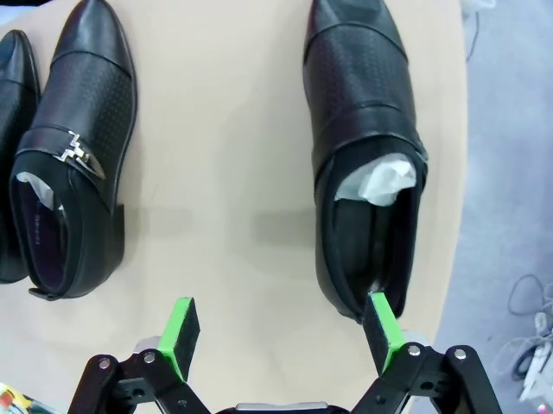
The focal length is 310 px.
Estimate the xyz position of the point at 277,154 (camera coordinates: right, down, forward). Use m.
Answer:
(0.000, -0.046, 0.259)

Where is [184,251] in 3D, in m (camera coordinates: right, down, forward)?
(-0.087, 0.039, 0.281)

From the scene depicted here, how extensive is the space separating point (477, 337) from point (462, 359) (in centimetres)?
165.0

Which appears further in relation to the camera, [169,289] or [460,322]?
[460,322]

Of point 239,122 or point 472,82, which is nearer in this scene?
point 239,122

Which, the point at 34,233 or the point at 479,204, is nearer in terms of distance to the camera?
the point at 34,233

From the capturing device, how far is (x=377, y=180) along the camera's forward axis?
17.7 cm

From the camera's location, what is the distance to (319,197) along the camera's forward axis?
186mm

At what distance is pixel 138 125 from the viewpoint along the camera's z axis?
0.257 metres

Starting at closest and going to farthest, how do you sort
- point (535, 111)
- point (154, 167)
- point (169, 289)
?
point (154, 167), point (169, 289), point (535, 111)

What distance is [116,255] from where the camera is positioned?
26.1cm

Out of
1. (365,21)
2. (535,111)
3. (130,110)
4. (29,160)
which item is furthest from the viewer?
(535,111)

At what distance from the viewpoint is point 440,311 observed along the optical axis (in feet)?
0.937

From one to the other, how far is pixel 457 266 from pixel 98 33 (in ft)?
4.695

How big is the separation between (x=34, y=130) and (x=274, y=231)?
0.216 m

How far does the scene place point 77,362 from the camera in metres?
0.325

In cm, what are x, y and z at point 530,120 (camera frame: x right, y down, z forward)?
(115.6, -41.0, 106.5)

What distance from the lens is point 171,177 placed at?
26.6 cm

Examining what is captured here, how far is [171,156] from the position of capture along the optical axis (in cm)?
26.3

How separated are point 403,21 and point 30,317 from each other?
1.831ft

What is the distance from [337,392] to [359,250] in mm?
195

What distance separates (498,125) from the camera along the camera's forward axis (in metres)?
1.086

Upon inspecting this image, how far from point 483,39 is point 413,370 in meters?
1.493
